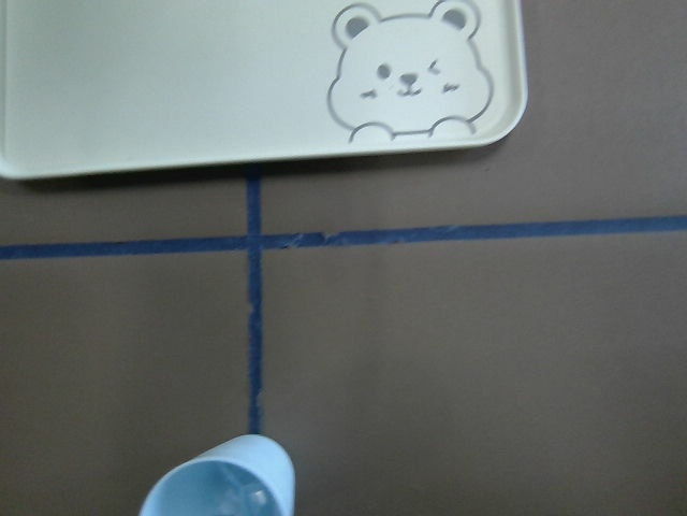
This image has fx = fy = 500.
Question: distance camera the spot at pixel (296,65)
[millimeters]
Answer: Approximately 348 mm.

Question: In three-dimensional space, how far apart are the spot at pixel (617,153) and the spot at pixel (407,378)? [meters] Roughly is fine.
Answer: It's about 0.21 m.

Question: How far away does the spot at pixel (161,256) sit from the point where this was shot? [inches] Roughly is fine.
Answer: 13 in, roughly.

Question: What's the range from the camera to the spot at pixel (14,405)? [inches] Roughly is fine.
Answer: Somewhere near 13 in.

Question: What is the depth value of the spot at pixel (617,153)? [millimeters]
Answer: About 334 mm.

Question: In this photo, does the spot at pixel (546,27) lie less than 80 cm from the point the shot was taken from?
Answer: yes

